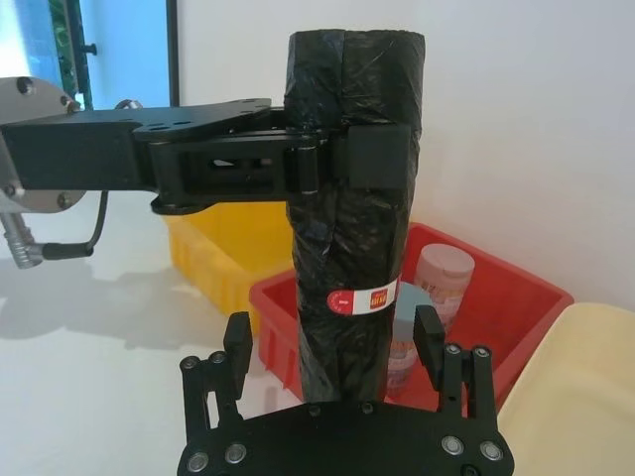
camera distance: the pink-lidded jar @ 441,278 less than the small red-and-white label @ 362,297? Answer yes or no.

No

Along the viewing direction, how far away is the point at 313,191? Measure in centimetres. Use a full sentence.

Relative to the camera, the point at 313,191 sits at a depth of 11.0 cm.

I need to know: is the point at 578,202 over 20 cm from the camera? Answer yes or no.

Yes

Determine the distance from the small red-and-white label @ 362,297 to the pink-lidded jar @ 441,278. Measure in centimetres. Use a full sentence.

The real-world distance between the small red-and-white label @ 362,297 and the pink-lidded jar @ 441,278 is approximately 22.7 cm.

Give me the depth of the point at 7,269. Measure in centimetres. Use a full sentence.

The point at 7,269 lies at roughly 39.0 cm from the camera.

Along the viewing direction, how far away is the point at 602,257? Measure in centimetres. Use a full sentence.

Measured from the camera, the point at 602,257 is 37.7 cm away.

